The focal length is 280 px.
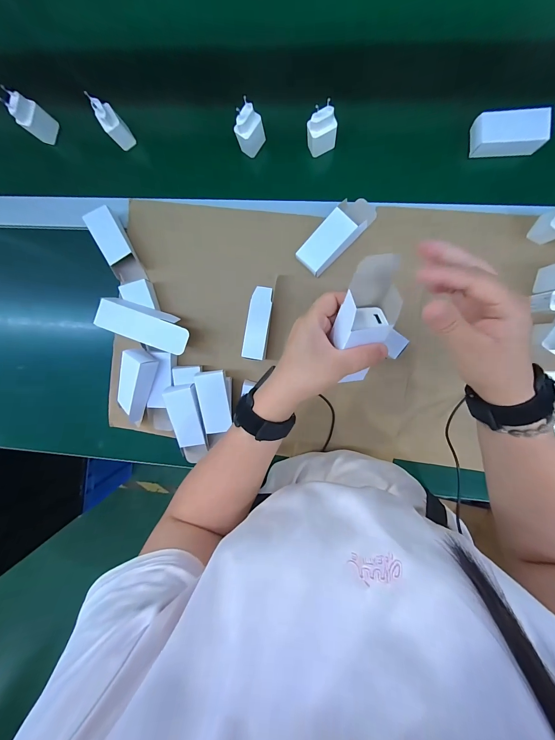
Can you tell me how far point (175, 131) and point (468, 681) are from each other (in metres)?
1.131

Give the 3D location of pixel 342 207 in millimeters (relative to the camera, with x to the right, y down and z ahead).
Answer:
(96, -242, 402)

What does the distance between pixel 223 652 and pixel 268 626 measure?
2.6 centimetres

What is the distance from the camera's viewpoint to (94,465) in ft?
3.503

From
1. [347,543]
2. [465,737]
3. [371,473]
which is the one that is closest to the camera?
[465,737]

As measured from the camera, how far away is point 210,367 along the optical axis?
0.485 m

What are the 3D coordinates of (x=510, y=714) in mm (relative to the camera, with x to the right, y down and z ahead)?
(105, 154, 131)

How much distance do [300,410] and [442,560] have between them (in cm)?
30.3

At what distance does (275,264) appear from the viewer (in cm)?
79.4

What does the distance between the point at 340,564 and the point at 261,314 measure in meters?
0.312

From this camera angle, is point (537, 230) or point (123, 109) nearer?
point (537, 230)

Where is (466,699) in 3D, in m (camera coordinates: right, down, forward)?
(0.091, 0.157, 0.140)

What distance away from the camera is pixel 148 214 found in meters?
0.535

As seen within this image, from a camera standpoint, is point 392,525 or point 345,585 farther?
point 392,525

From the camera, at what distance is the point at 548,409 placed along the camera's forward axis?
21.2 centimetres

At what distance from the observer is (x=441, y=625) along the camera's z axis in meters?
0.164

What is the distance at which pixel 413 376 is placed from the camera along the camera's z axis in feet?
1.410

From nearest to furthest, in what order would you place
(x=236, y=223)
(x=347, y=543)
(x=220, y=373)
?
1. (x=347, y=543)
2. (x=220, y=373)
3. (x=236, y=223)

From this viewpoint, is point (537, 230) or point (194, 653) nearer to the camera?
point (194, 653)

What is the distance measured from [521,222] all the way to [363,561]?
49.9cm

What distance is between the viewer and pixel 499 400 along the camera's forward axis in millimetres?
219

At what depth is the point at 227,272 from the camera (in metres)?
0.738

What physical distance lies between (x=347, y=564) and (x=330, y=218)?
40.8cm
